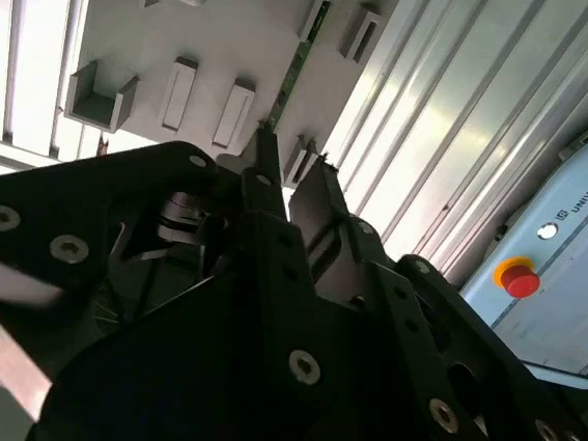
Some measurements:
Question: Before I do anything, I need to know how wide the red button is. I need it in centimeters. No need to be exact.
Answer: 3 centimetres.

